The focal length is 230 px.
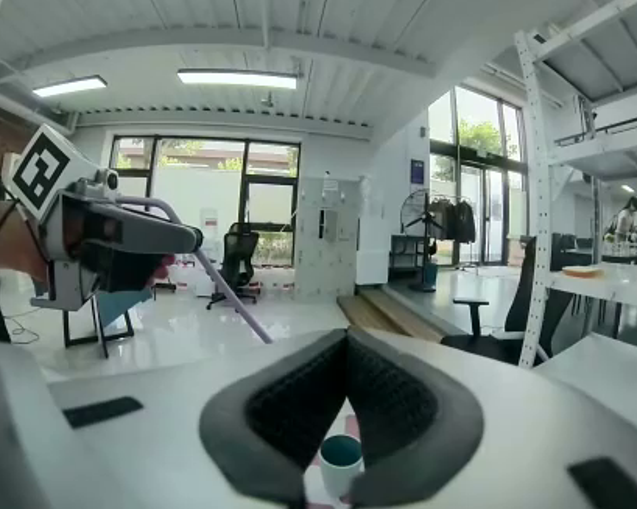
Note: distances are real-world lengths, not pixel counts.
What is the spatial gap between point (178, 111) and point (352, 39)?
2.971 meters

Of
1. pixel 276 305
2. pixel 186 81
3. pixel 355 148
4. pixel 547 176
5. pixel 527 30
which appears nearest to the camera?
pixel 547 176

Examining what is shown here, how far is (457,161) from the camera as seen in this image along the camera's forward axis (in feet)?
13.136

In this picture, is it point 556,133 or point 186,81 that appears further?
point 556,133

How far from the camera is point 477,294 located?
104.36 inches

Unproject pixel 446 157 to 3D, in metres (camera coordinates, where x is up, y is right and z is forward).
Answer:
(1.895, 2.546, 4.002)

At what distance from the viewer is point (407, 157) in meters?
3.614

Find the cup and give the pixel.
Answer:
(341, 452)

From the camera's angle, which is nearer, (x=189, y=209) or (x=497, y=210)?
(x=189, y=209)

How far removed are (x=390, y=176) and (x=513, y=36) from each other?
2761mm

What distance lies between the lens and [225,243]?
2.757m

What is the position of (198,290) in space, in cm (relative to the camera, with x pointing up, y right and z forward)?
(-53.4, -169.7, 324.4)

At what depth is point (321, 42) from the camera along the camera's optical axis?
1549 millimetres

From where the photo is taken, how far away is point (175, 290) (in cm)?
333.0

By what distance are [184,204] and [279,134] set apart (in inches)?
75.37

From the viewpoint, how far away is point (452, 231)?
3657 mm

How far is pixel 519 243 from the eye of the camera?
13.186ft

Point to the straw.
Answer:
[225, 288]

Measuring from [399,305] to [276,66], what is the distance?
306.2 cm
